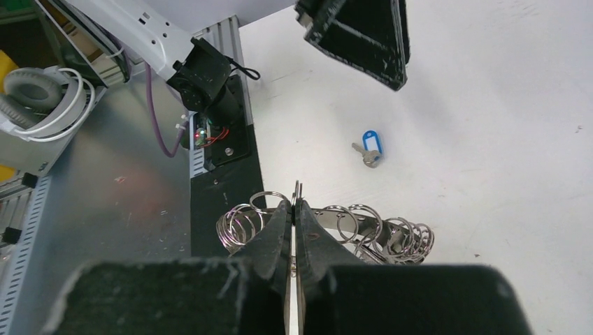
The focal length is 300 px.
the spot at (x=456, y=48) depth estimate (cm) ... 47
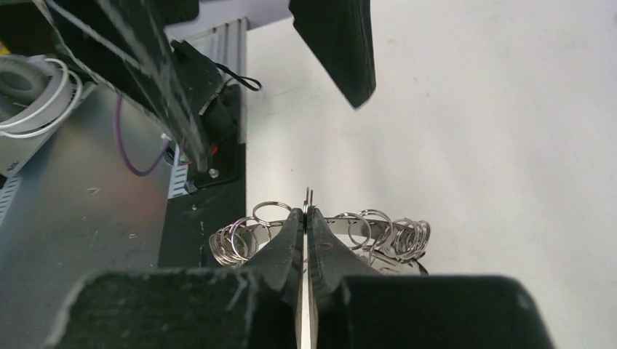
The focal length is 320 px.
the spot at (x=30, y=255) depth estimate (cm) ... 48
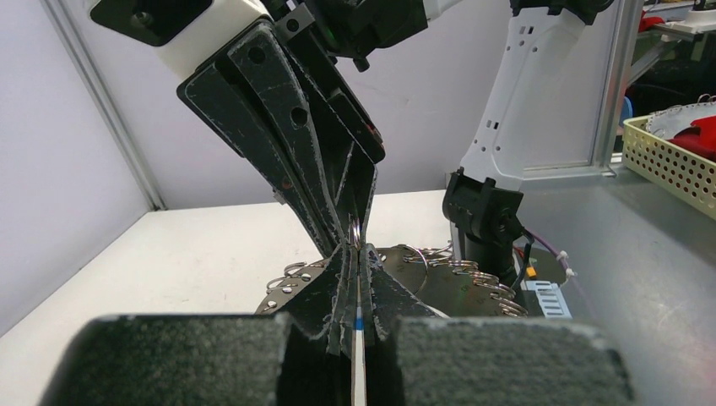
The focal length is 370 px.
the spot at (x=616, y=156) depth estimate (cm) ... 69
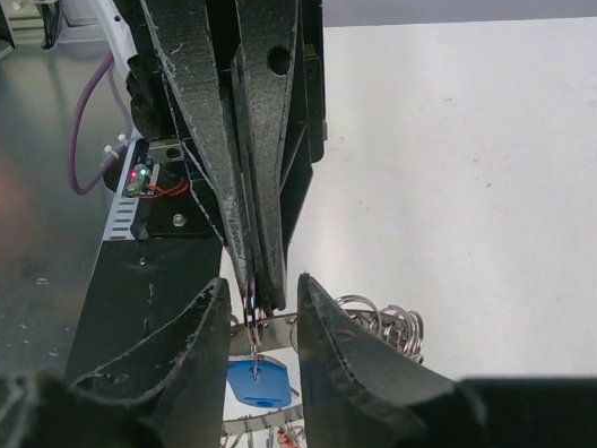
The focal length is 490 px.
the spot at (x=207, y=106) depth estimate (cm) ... 15
